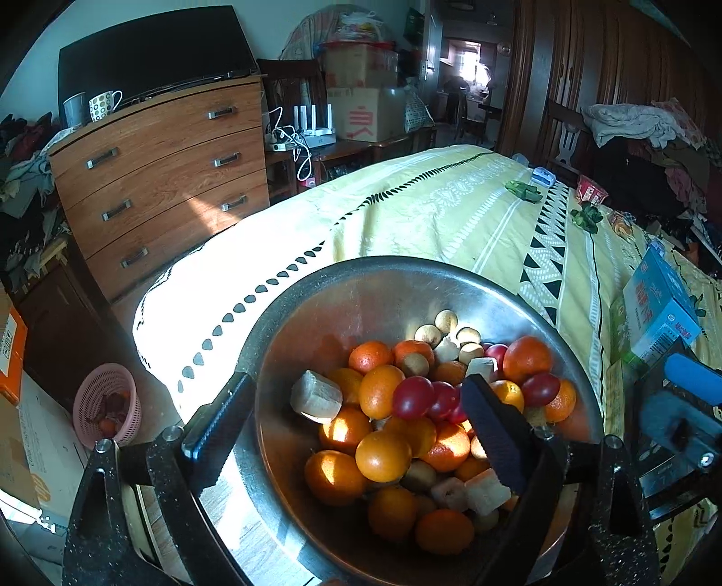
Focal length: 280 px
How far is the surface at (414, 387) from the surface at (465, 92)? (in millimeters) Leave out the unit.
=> 5068
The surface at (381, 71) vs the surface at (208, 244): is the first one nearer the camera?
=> No.
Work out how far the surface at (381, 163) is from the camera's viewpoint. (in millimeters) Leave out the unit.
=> 667
